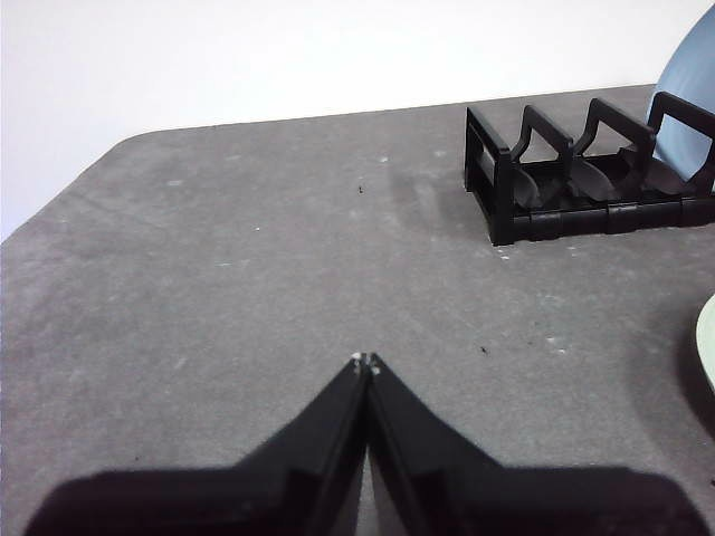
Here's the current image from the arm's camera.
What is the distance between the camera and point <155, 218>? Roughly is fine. 20 inches
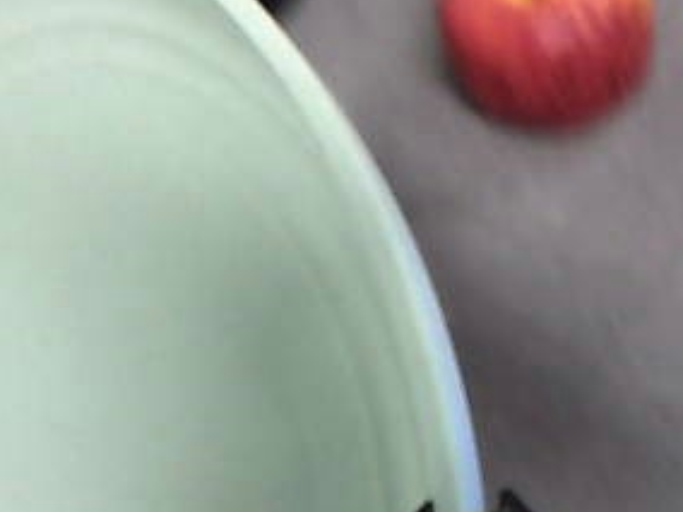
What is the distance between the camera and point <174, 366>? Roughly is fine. 7 inches
